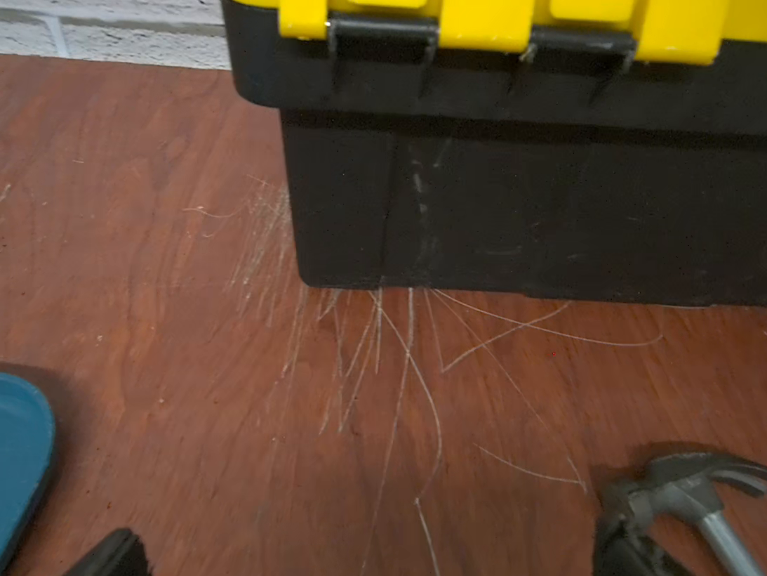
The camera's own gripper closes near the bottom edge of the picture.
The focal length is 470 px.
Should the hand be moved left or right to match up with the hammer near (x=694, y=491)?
right
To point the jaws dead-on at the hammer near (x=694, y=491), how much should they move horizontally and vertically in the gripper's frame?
right by 10.5 centimetres, down by 4.1 centimetres
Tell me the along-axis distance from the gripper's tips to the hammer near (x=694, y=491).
5.2 centimetres
